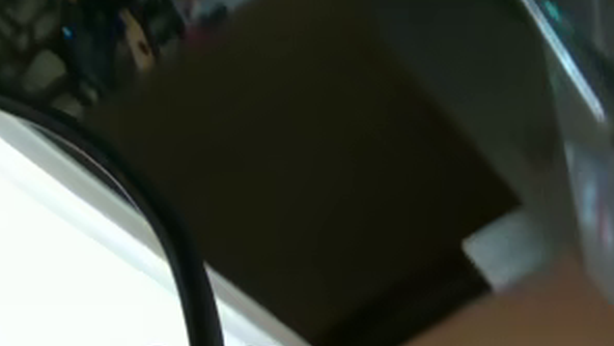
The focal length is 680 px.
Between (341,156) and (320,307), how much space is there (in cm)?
27.2

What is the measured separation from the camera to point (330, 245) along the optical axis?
1.142 m

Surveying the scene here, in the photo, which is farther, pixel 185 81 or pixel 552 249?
pixel 185 81

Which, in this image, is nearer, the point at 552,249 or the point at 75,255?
the point at 75,255

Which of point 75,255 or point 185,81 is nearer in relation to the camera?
point 75,255

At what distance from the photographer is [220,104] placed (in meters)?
1.368

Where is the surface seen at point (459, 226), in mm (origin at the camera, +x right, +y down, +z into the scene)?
(232, 83, 1097)

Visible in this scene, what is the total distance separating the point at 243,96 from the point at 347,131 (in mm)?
249

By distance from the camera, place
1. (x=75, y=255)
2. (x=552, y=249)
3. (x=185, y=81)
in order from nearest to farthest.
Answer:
(x=75, y=255) → (x=552, y=249) → (x=185, y=81)

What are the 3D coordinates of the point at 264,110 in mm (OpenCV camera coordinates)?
(-87, -122, 1321)

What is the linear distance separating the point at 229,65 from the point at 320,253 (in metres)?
0.492

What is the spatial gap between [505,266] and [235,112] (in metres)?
0.579

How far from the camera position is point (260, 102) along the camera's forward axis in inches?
52.45

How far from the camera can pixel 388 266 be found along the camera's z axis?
1.100m

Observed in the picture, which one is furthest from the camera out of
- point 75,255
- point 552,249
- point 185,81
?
point 185,81

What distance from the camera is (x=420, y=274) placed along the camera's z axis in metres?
1.066

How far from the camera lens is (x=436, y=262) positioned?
42.00 inches

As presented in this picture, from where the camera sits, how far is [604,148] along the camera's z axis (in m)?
3.606

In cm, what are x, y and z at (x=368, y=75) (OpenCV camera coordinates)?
(10.9, -18.4, 128.6)

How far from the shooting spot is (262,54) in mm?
1400

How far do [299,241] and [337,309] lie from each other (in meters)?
0.137

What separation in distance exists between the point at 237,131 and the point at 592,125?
8.899 feet

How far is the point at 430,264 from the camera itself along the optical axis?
106.9cm
